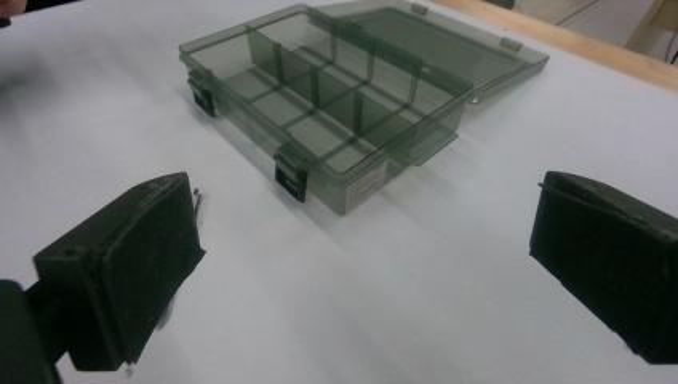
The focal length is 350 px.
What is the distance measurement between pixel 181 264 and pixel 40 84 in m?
0.364

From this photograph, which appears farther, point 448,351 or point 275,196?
point 275,196

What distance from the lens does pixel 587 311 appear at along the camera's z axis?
0.590ft

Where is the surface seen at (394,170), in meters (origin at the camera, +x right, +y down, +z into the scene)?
(0.037, -0.014, 0.230)

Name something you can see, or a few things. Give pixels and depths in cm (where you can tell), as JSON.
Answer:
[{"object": "pin", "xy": [195, 197]}, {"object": "box", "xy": [336, 120], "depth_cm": 27.9}]

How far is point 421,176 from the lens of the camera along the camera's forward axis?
0.798 feet

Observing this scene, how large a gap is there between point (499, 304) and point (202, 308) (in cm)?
15.7

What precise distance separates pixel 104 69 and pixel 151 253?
35.9 cm

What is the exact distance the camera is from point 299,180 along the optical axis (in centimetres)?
21.0

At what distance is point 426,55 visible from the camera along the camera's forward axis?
35.0 centimetres

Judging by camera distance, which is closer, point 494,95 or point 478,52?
point 494,95

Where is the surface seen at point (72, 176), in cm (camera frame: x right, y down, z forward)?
(-18.8, -1.1, 24.5)

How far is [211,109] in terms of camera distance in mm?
274

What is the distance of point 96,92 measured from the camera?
31.5 cm

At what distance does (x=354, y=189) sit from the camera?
0.204 meters

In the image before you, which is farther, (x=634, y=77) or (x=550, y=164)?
(x=634, y=77)

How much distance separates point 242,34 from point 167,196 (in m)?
0.276

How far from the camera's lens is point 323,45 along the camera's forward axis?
1.131ft
